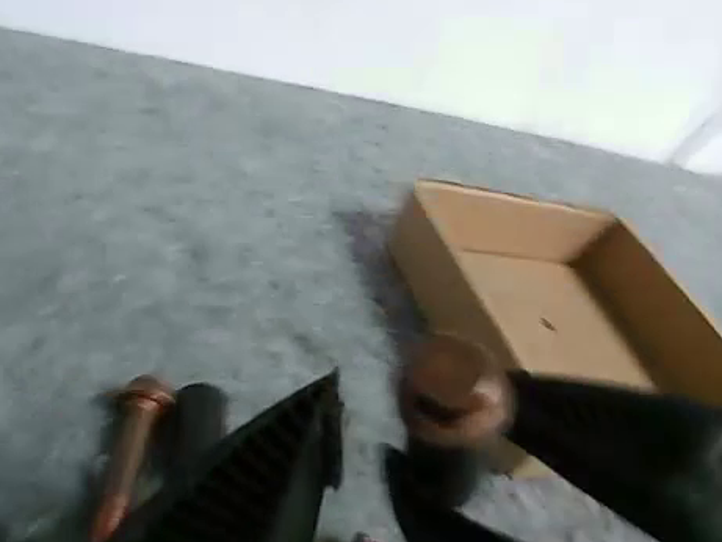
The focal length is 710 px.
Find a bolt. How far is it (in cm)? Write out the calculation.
Location: (146, 398)
Edge pixels: (91, 531), (154, 378)
Span in the image = sqrt((154 - 91)^2 + (531 - 378)^2) = 165 px
Real span ≈ 5.3 cm
Depth = focal length * real span / span in the image = 710 * 5.3 / 165 = 22.8 cm
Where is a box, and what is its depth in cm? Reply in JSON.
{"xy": [548, 284], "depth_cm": 41.3}
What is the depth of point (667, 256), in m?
0.52
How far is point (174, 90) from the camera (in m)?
0.41
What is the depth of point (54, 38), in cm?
40.0
